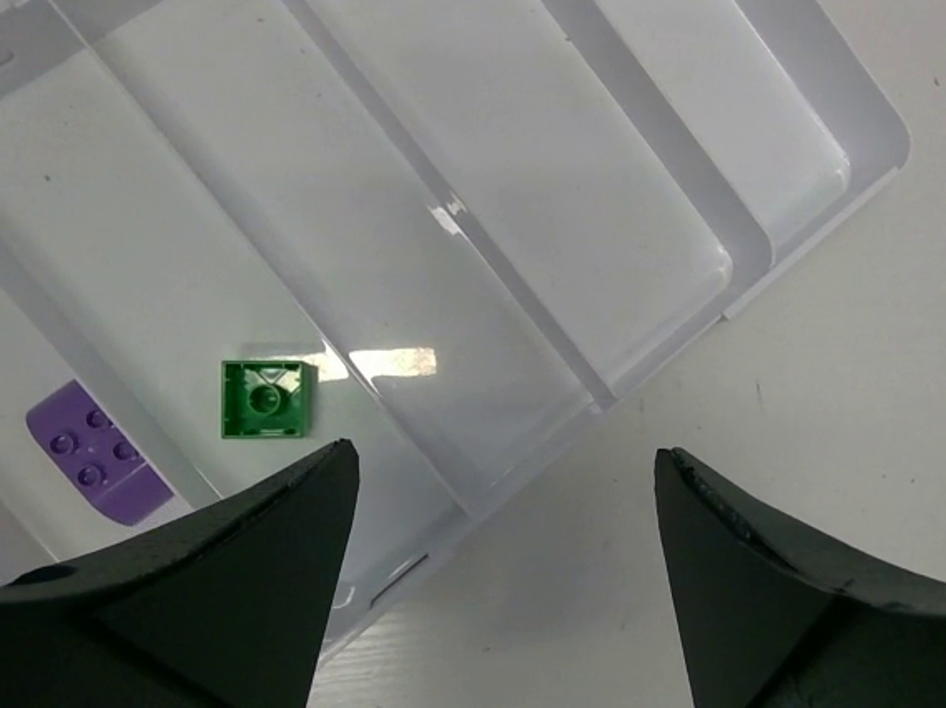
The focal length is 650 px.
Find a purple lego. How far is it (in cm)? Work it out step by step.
Pixel: (72, 429)
Edge pixels: (46, 399), (145, 515)
Apparent span = sqrt((145 - 46)^2 + (515 - 399)^2) = 153 px
Actual span: about 6.0 cm
Distance from the camera = focal length * actual span / apparent span = 650 * 6.0 / 153 = 25.5 cm
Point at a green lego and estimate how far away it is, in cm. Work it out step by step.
Pixel: (263, 393)
Edge pixels: (267, 361), (267, 437)
Apparent span = 437 - 361 = 76 px
Actual span: about 3.2 cm
Distance from the camera = focal length * actual span / apparent span = 650 * 3.2 / 76 = 27.4 cm
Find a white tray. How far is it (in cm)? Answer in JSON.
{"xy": [471, 193], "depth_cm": 30.5}
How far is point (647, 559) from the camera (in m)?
0.318
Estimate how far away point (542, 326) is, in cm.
31.0
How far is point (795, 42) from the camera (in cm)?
32.6
